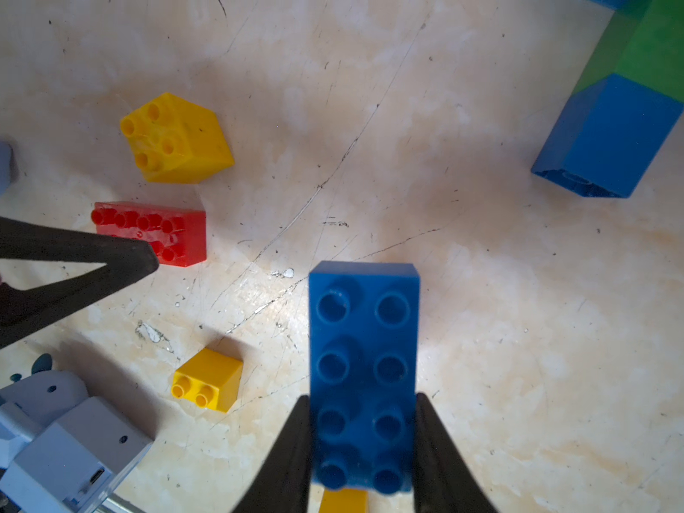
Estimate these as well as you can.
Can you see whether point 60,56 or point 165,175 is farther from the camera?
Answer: Point 60,56 is farther.
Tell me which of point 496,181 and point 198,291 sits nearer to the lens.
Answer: It looks like point 496,181 is nearer.
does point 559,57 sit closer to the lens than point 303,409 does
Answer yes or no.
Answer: no
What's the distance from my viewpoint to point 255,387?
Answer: The camera is 212 mm from point 255,387.
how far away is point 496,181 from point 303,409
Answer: The distance is about 145 mm.
